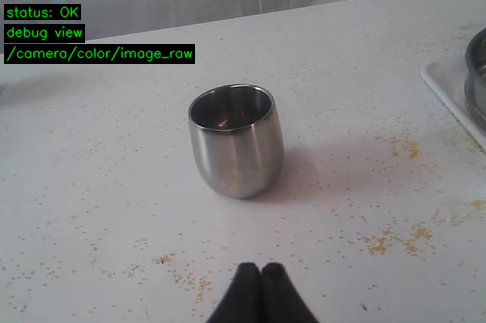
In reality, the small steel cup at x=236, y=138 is 2.8 inches wide.
